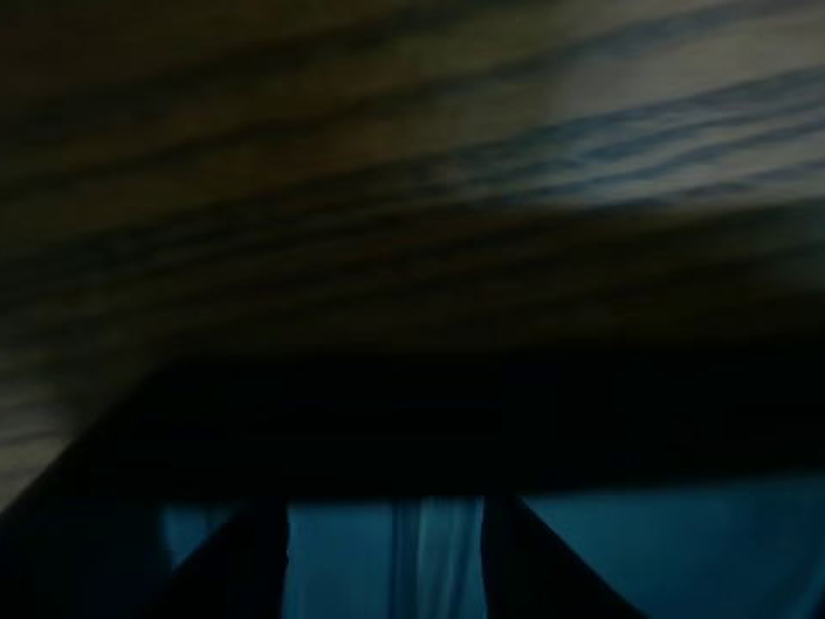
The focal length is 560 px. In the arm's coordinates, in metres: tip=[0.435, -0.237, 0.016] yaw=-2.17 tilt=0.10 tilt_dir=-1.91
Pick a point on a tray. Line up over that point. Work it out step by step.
Tray: at (356, 404)
Where the gripper would land: (374, 441)
Error right in the image: about -0.004 m
Error up in the image: about 0.019 m
Image right, in the arm's axes = (cos(yaw), sin(yaw)) = (cos(-2.17), sin(-2.17)) = (-0.564, -0.826)
Image up, in the arm's axes = (-sin(yaw), cos(yaw)) = (0.826, -0.564)
Move = error right * image right + error up * image up = -0.004 * (-0.564, -0.826) + 0.019 * (0.826, -0.564) = (0.018, -0.007) m
New position = tip + move = (0.435, -0.237) + (0.018, -0.007) = (0.453, -0.244) m
Length of the move = sqrt(0.018^2 + (-0.007)^2) = 0.019 m
Lined up already (within 0.02 m)? 0.019 < 0.02, so yes
